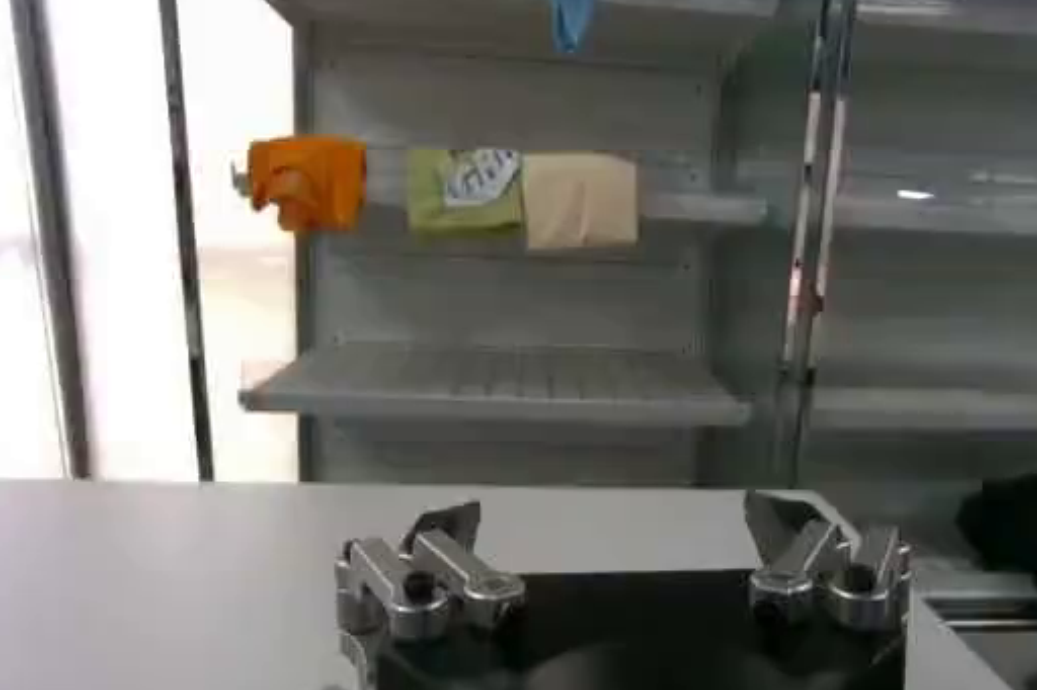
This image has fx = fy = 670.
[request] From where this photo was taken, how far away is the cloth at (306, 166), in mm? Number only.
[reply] 1073
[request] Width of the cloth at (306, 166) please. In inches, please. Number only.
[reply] 7
